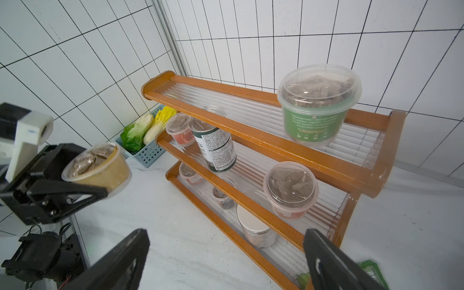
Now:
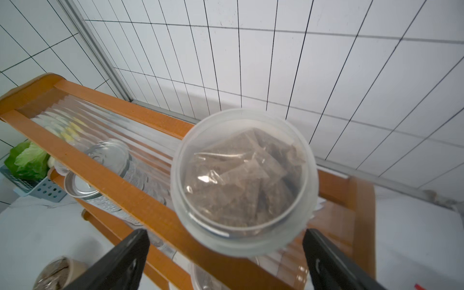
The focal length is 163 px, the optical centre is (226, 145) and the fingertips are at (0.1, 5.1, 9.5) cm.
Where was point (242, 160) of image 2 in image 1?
[318, 84]
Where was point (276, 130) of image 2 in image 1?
[337, 76]
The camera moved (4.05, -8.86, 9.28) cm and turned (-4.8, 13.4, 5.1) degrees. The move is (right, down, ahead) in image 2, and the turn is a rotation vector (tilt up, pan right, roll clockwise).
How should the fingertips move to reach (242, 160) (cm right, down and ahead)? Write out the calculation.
Same point in image 1: (318, 84)
Lens distortion: small, but non-square pixels can throw off triangulation
Depth ≈ 8.5 cm
Right of the camera = (x − centre x) × depth ÷ focal length = (242 − 226) × 8.5 ÷ 163 = 0.8 cm
Down from the camera = (y − centre y) × depth ÷ focal length = (160 − 145) × 8.5 ÷ 163 = 0.8 cm
Offset = (right, down, depth) − fingertips = (0.8, 0.8, 8.5) − (0.1, 5.1, 9.5) = (0.7, -4.3, -1.0) cm
Between the fingers? no
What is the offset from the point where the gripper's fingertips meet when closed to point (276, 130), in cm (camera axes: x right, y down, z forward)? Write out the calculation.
Same point in image 1: (337, 76)
Lens distortion: small, but non-square pixels can throw off triangulation
Depth ≈ 9.5 cm
Right of the camera = (x − centre x) × depth ÷ focal length = (276 − 226) × 9.5 ÷ 163 = 2.9 cm
Down from the camera = (y − centre y) × depth ÷ focal length = (130 − 145) × 9.5 ÷ 163 = -0.9 cm
Offset = (right, down, depth) − fingertips = (2.9, -0.9, 9.5) − (0.1, 5.1, 9.5) = (2.8, -6.0, 0.0) cm
Between the fingers? no
